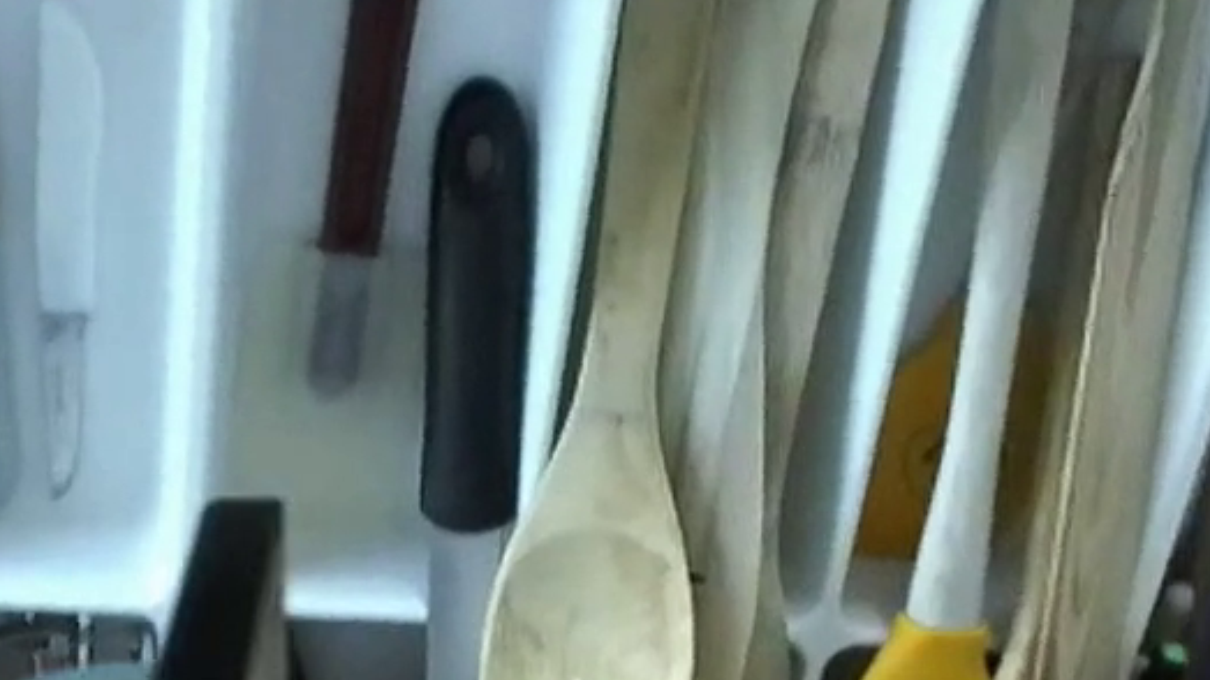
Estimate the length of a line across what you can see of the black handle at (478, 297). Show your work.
Real span ≈ 12.6 cm
Edges: (471, 533), (485, 80)
Span in pixels = √((485 - 471)² + (533 - 80)²) = 453 px
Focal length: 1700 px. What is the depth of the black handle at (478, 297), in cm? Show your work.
Distance = focal length × real span / span in pixels = 1700 × 12.6 / 453 = 47.3 cm
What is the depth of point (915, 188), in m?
0.445
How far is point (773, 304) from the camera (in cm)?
45.9
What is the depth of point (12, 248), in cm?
47.0
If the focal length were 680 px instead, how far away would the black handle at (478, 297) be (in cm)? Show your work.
Distance = focal length × real span / span in pixels = 680 × 12.6 / 453 = 18.9 cm
